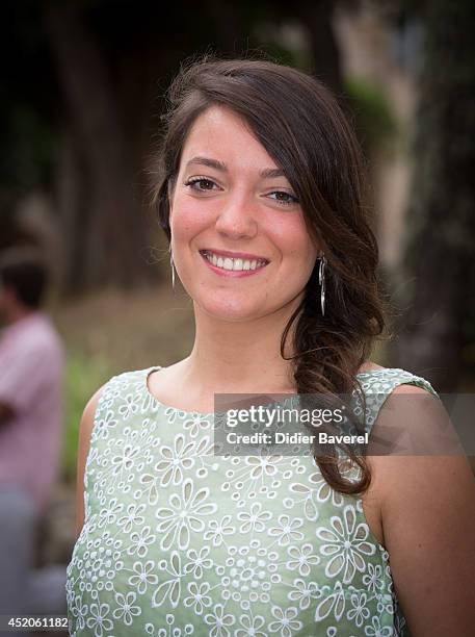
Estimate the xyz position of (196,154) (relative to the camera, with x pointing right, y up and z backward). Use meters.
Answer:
(-0.09, 0.38, -2.10)

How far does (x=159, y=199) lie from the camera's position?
2.42 metres

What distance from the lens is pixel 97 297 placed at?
11.7 metres

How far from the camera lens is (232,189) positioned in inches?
80.4

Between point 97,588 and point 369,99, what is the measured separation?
1826cm

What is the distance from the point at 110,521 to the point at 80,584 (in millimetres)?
158

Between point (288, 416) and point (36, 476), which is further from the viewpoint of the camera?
point (36, 476)

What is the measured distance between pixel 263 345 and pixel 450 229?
106 inches

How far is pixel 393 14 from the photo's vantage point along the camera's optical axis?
7480 mm

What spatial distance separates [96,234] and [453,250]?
29.0 feet

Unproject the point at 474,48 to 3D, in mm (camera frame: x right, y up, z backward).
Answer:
(1201, 1367, -4562)

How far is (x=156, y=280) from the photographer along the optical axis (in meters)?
11.2

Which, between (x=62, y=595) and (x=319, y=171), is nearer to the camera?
(x=319, y=171)

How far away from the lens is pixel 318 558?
184 centimetres

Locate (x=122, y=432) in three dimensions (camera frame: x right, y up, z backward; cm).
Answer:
(-29, -29, -229)

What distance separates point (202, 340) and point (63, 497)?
4342 mm

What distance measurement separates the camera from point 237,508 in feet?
6.38

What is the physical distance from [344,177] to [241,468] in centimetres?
69

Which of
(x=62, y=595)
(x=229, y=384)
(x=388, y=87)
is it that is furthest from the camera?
(x=388, y=87)

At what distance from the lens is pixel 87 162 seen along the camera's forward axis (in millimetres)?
13172

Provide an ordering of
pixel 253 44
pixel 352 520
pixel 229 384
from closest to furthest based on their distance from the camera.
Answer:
pixel 352 520
pixel 229 384
pixel 253 44

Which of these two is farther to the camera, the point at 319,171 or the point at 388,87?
the point at 388,87

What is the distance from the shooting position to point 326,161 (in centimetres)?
200
